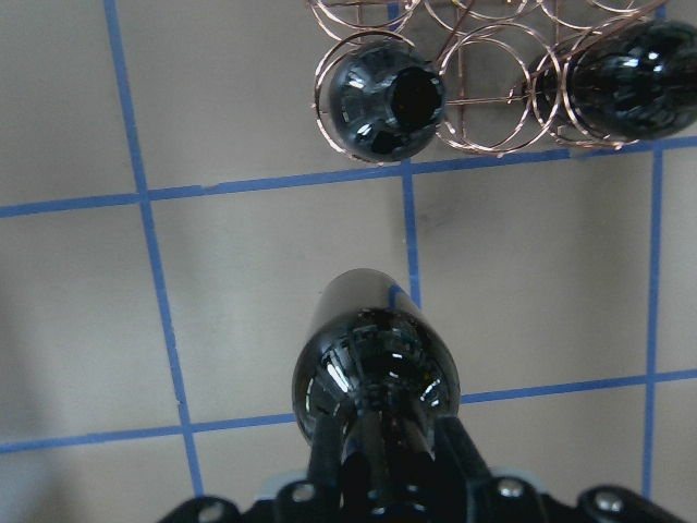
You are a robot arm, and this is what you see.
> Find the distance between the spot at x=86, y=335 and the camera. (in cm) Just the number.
49
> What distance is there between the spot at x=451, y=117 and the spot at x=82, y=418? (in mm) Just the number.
470
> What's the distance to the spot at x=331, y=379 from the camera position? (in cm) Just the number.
20
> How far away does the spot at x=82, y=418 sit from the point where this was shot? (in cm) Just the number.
51
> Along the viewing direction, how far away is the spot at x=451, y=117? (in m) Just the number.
0.46
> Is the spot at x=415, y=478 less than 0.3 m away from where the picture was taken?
yes
